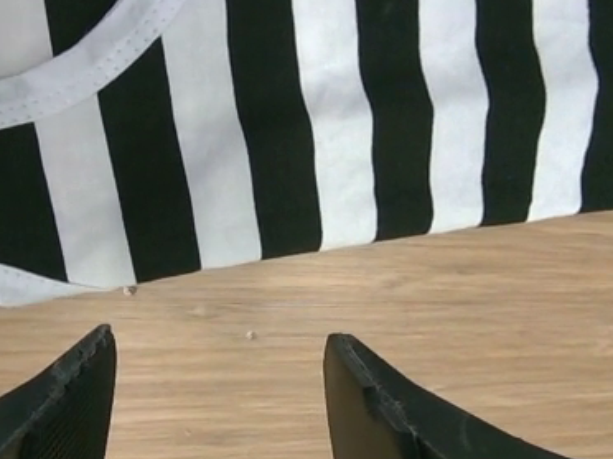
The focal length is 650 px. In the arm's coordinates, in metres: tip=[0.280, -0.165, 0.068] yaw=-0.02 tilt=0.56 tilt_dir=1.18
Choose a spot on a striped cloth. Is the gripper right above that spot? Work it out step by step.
Striped cloth: pixel (42, 79)
Where the gripper would land: (187, 264)
Error right in the image ≈ -0.037 m
Error up in the image ≈ 0.054 m
Image right, in the arm's axes = (cos(yaw), sin(yaw)) = (cos(-0.02), sin(-0.02)) = (1.000, -0.020)
Image up, in the arm's axes = (-sin(yaw), cos(yaw)) = (0.020, 1.000)
Move = error right · image right + error up · image up = -0.037 · (1.000, -0.020) + 0.054 · (0.020, 1.000) = (-0.036, 0.055) m
New position = tip + move = (0.280, -0.165) + (-0.036, 0.055) = (0.244, -0.110) m
Length of the move = √((-0.036)² + 0.055²) = 0.066 m
Lined up (within 0.02 m)? 0.066 ≥ 0.02, so no
